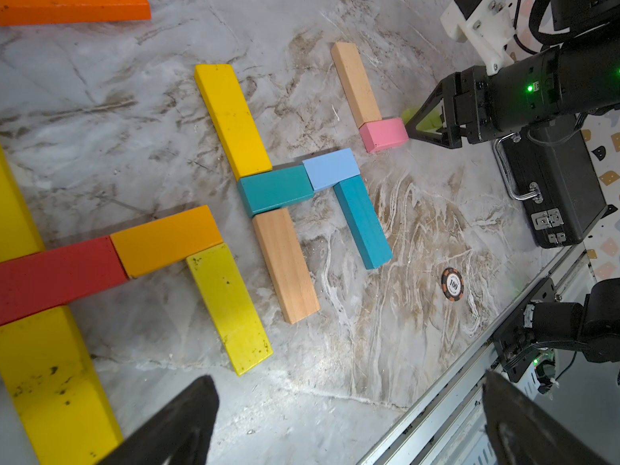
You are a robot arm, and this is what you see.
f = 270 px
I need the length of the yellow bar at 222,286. 3.4 inches.
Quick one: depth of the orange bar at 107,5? 7.6 inches.
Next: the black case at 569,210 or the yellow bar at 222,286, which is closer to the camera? The yellow bar.
